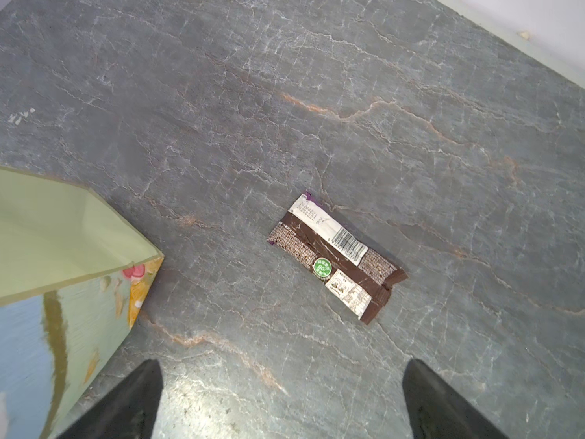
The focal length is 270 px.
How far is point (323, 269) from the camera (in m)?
0.243
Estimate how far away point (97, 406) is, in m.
0.075
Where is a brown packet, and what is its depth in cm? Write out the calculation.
Location: (359, 276)
Endpoints: (284, 215), (387, 300)
Apparent size = √((387 − 284)² + (300 − 215)²) = 134 px
Physical size ≈ 12.1 cm
Distance = focal length × physical size / apparent size = 270 × 12.1 / 134 = 24.4 cm
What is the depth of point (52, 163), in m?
0.316
